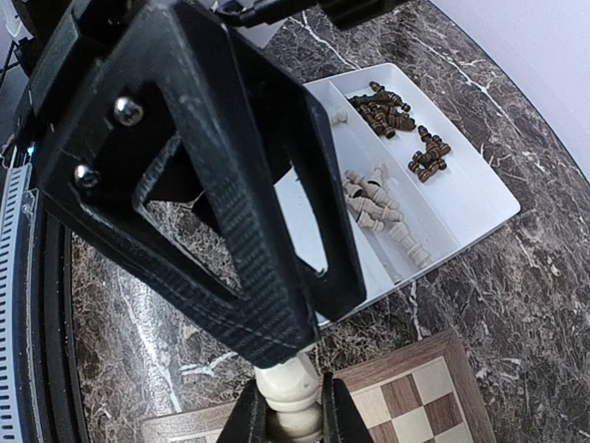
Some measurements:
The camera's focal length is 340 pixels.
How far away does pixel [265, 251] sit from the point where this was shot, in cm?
6.8 centimetres
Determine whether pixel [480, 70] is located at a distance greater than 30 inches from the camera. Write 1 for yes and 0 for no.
0
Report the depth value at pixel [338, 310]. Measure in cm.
10.4 centimetres
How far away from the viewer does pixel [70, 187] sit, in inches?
3.1 inches
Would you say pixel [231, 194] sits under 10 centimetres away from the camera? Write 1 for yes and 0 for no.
1
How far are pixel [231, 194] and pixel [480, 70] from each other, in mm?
603 millimetres
